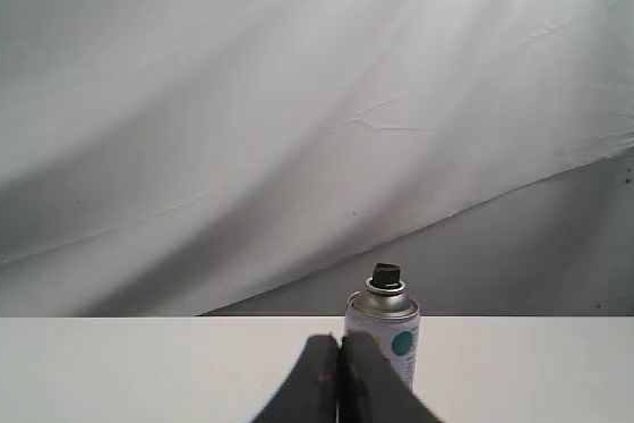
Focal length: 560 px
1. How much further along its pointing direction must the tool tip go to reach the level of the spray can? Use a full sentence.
Counting only the direction the gripper points, the spray can is ahead of the jaw tips by 26.8 cm.
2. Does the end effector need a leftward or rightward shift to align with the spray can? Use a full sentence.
To line up with the spray can, the gripper must shift right.
